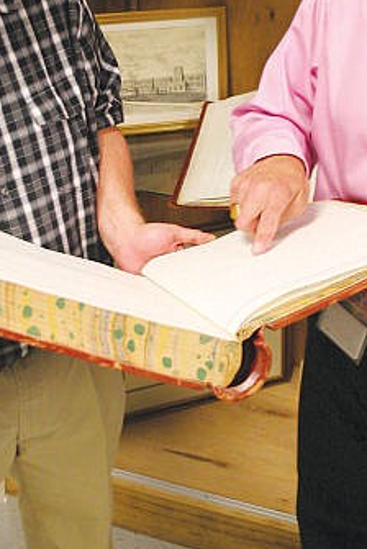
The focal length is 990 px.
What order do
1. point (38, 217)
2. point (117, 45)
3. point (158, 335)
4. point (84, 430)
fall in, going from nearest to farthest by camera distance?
point (158, 335)
point (38, 217)
point (84, 430)
point (117, 45)

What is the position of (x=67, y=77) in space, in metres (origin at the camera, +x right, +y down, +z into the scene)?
(-0.17, -0.30, 1.48)

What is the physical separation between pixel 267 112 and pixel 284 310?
43cm

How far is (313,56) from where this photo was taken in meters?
1.41

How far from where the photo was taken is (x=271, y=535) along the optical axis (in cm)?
215

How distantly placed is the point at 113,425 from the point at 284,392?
73 centimetres

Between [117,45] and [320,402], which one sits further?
[117,45]

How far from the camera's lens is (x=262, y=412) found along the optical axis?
2382mm

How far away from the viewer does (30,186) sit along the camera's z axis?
1.41m

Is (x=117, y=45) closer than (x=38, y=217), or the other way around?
(x=38, y=217)

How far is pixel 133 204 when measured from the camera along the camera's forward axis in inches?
60.8

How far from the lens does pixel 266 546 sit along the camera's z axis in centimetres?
217

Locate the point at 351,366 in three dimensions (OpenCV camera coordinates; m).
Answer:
(0.26, 0.14, 1.53)

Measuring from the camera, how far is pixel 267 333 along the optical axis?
7.61 feet

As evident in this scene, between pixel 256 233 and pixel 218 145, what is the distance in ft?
2.63

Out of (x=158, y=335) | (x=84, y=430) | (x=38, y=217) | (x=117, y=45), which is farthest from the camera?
(x=117, y=45)

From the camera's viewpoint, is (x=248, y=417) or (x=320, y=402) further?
(x=248, y=417)

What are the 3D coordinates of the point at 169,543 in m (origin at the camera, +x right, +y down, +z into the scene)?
(-0.03, 0.59, 2.26)

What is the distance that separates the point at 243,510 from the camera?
7.04 feet

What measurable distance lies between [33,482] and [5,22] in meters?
0.81

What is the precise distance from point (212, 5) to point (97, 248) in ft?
2.78

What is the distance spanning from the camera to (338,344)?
4.81ft

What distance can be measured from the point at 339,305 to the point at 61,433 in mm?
539
